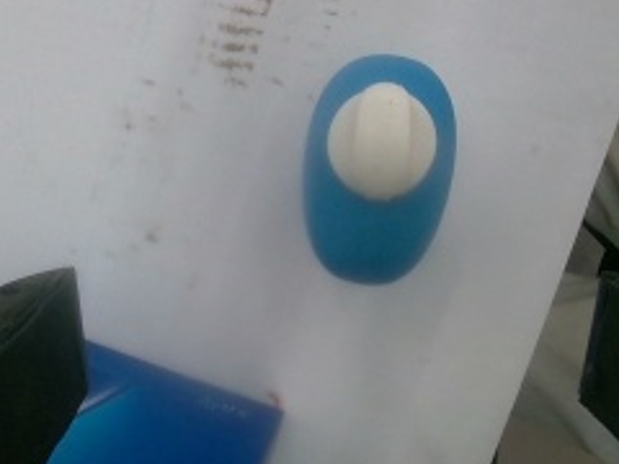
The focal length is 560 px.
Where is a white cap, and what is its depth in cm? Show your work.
Pixel: (383, 127)
Edge pixels: (343, 181), (420, 104)
Size in pixels = sqrt((420 - 343)^2 + (181 - 104)^2) = 109 px
Physical size ≈ 3.2 cm
Distance from the camera = focal length * physical size / size in pixels = 560 * 3.2 / 109 = 16.4 cm
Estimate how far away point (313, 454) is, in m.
0.371
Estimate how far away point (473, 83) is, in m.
0.338
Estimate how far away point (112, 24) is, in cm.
37.2
